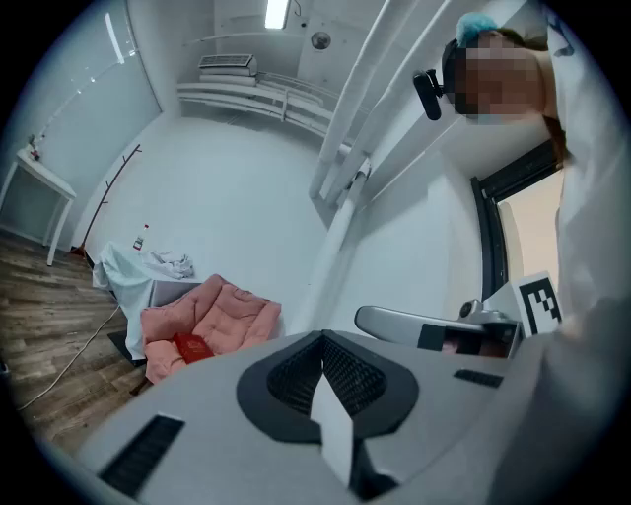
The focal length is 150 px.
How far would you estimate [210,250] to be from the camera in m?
1.17

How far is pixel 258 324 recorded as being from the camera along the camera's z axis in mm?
909

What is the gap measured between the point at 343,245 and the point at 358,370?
54.85 inches

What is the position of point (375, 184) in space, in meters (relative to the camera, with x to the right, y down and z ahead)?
(0.482, -0.576, 1.147)

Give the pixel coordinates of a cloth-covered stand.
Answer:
[127, 271]

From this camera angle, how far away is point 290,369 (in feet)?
0.23

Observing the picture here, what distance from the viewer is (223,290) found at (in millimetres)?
1011

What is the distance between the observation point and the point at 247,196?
137.7cm

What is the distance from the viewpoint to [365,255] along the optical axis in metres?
0.95

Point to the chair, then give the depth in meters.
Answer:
[222, 316], 0.914 meters

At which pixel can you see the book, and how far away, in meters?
(192,347), 0.554 meters

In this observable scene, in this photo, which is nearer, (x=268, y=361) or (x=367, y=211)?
(x=268, y=361)

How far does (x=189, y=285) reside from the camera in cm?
86.0

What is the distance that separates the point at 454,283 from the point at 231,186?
1833 millimetres

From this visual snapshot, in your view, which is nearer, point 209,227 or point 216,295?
point 216,295

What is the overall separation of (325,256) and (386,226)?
415 millimetres

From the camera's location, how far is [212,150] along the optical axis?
1.41 meters

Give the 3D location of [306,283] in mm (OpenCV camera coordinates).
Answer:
(-107, 275, 1328)

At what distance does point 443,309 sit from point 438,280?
9.6 cm

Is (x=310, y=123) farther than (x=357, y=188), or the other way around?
(x=310, y=123)
